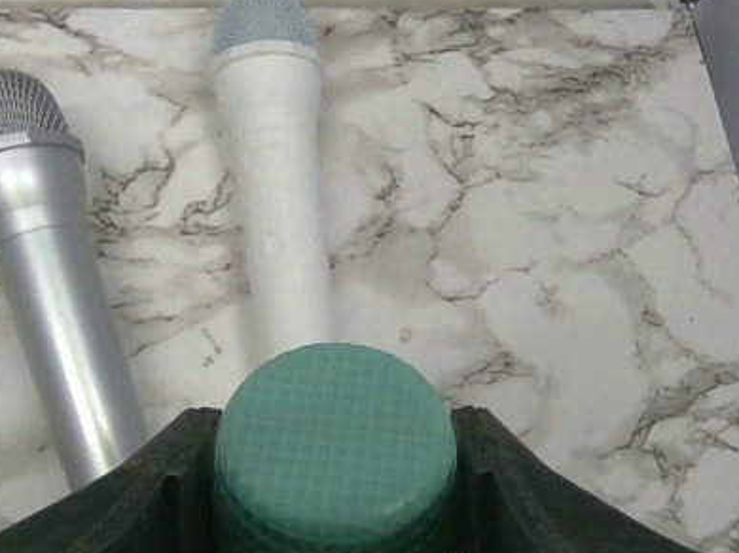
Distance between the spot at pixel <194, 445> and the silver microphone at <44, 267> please 17.8 cm
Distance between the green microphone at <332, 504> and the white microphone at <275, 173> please 21.2 cm
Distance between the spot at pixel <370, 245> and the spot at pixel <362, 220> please 1.2 cm
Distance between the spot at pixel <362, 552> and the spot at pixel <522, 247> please 28.0 cm
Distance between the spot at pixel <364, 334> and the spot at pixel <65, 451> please 13.3 cm
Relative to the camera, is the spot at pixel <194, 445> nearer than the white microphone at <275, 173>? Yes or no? Yes
